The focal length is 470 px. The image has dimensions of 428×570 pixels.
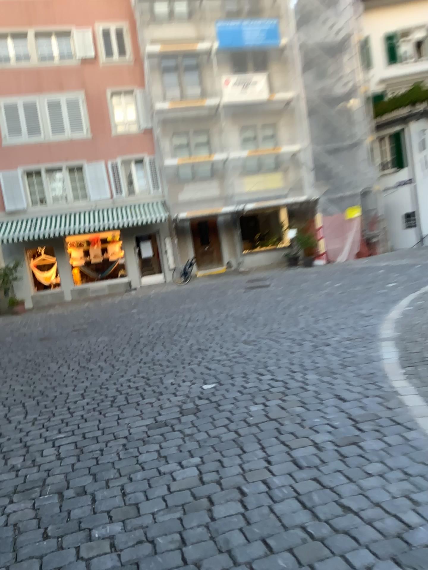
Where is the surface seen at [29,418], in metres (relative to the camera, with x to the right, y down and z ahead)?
(-1.62, 1.23, 4.16)

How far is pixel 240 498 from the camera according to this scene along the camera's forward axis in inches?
97.3

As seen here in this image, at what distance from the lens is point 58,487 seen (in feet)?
9.34

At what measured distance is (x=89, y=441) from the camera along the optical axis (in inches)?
138

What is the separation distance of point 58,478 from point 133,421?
91cm

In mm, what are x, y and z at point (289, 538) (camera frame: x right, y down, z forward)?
(341, 1155, 2102)

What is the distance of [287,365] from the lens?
4840 millimetres

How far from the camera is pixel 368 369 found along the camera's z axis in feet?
14.4

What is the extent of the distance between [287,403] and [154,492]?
1.47 meters

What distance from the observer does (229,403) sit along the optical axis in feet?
13.0

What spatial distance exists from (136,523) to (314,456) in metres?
1.10

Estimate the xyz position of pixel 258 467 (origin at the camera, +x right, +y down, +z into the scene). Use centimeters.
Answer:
(27, 111, 278)

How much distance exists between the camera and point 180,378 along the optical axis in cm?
483

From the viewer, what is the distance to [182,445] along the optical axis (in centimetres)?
323

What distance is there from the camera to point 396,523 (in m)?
2.12
